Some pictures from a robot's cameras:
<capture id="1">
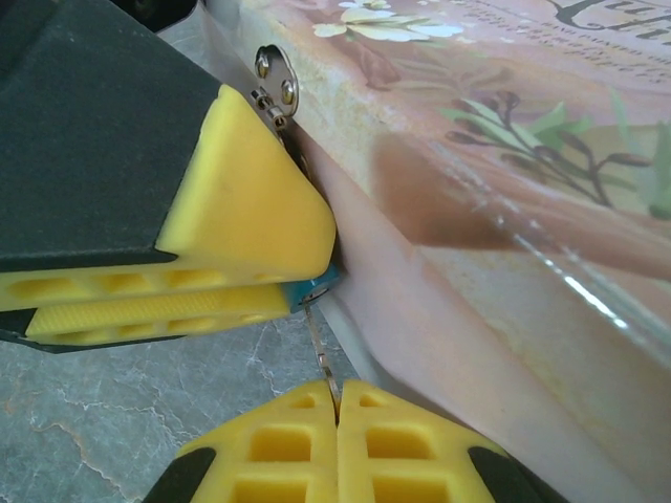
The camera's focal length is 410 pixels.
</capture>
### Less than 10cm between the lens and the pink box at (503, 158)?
Yes

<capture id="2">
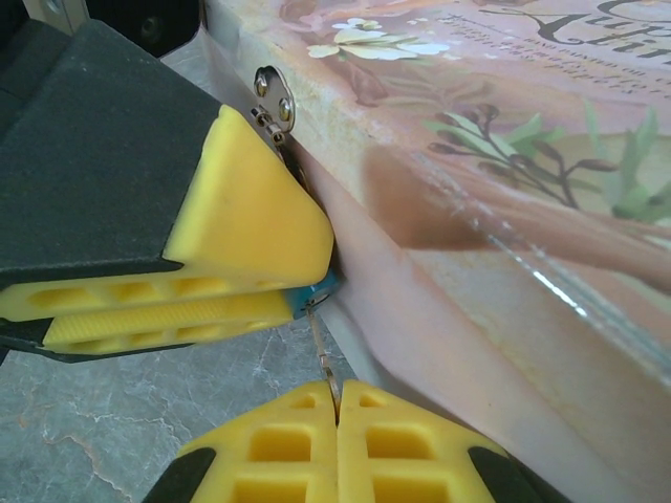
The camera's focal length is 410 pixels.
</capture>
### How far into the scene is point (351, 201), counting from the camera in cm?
8.5

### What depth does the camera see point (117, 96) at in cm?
7.5

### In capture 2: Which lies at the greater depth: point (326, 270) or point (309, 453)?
point (326, 270)

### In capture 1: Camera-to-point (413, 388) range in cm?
8.5

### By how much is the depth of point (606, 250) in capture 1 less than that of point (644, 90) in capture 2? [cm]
2.2

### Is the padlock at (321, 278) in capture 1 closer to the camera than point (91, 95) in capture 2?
No

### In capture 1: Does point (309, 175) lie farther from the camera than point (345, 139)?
Yes

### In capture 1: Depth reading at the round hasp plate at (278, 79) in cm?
9.4

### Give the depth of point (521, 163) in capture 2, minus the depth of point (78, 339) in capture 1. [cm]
-4.3

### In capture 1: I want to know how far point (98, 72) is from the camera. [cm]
6.8

